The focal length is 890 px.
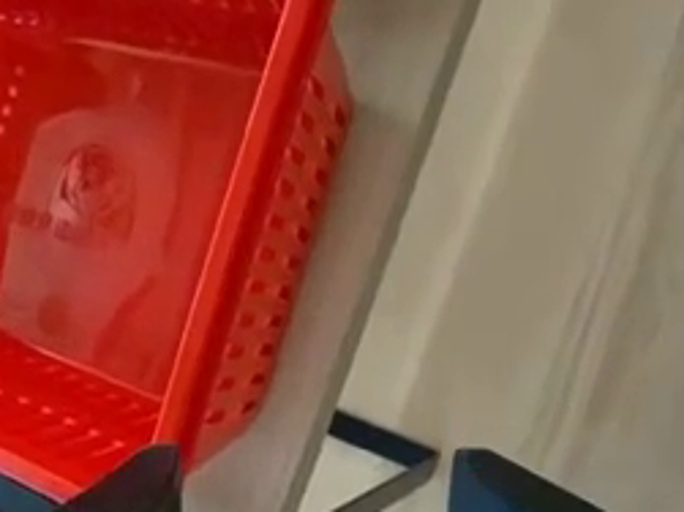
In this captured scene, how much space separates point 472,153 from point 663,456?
0.136m

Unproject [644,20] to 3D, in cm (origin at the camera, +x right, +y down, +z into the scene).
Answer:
(11.1, -8.7, 35.1)

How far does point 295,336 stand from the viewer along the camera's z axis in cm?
21.9

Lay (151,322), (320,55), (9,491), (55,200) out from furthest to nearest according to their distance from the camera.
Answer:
(55,200) → (151,322) → (9,491) → (320,55)

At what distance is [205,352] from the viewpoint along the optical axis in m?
0.159

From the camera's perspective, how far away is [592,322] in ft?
1.117

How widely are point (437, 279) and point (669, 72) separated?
0.371ft

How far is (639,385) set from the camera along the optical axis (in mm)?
332

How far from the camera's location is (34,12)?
24.2cm

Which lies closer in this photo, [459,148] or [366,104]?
[366,104]

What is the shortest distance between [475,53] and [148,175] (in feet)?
0.599

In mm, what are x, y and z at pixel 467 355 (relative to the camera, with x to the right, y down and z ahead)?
(49, 40, 354)

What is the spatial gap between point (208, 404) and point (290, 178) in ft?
0.169

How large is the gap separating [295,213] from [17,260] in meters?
0.097

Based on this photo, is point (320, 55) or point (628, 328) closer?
point (320, 55)

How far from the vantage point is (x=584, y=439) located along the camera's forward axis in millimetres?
335

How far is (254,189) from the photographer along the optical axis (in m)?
0.161

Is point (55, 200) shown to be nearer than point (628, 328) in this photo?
Yes

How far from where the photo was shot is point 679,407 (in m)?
0.326

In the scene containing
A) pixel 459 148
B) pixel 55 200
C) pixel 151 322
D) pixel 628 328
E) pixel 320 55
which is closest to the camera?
pixel 320 55

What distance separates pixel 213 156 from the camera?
0.739ft

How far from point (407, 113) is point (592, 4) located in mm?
172

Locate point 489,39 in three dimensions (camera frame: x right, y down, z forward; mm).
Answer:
(57, -86, 370)
